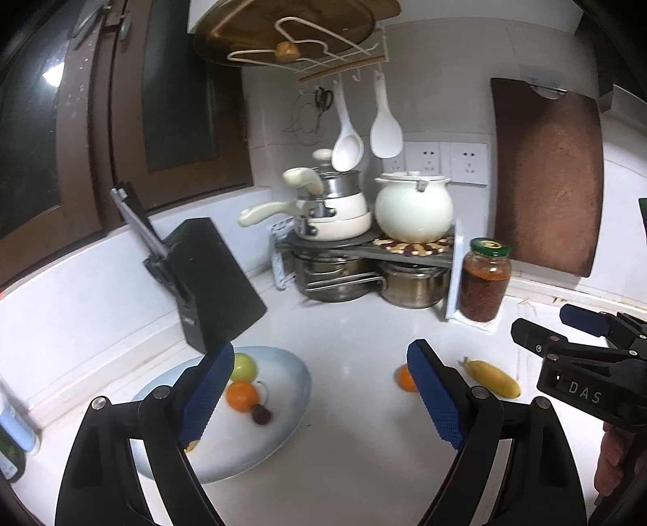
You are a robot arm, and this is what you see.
> the dark fruit located at (262, 415) vs the green apple located at (245, 366), which is further away
the green apple
> Which one is more in the foreground, the point at (279, 200) or the point at (192, 134)?
the point at (192, 134)
> Is the point at (295, 98) or the white counter located at (356, 332) the nearer one?
the white counter located at (356, 332)
> How far off is the point at (220, 382) from whoever took this picture? No need to be exact.
roughly 9 cm
